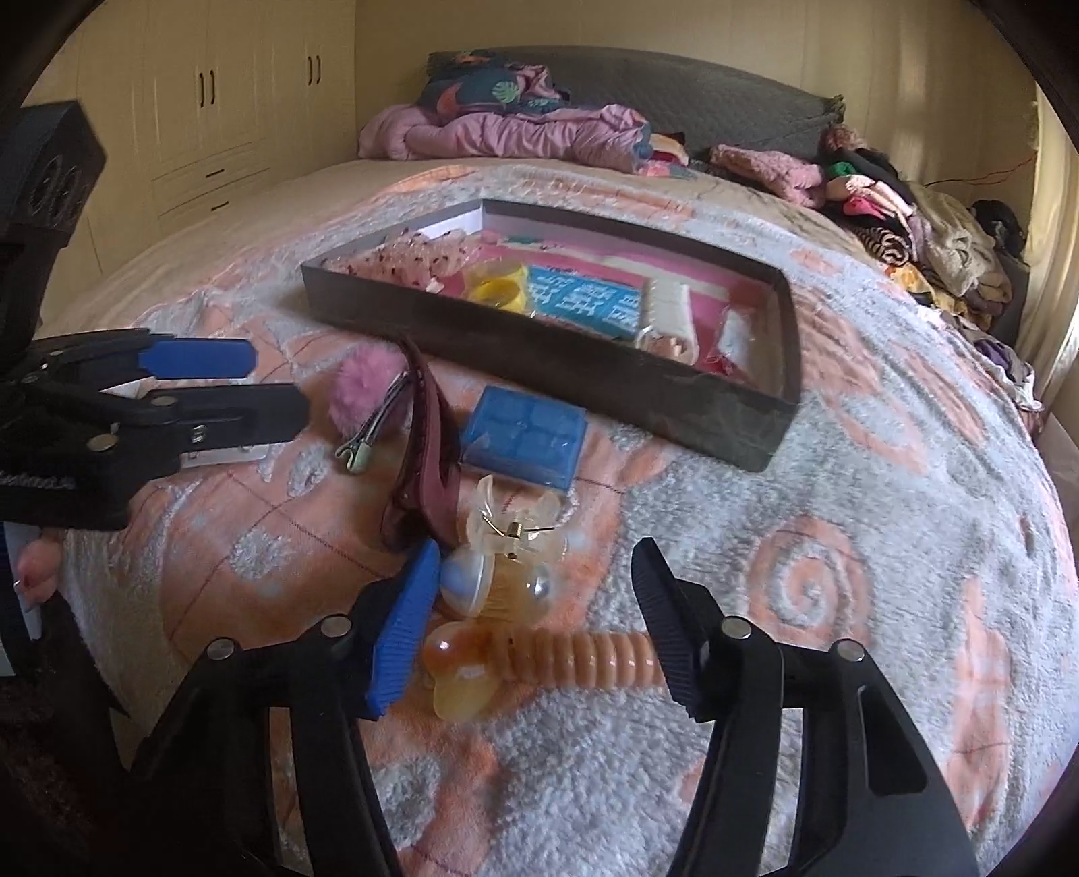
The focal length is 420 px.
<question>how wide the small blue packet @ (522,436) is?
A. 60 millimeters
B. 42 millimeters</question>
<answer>B</answer>
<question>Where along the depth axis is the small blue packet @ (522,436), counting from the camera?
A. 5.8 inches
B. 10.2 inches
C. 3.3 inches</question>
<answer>A</answer>
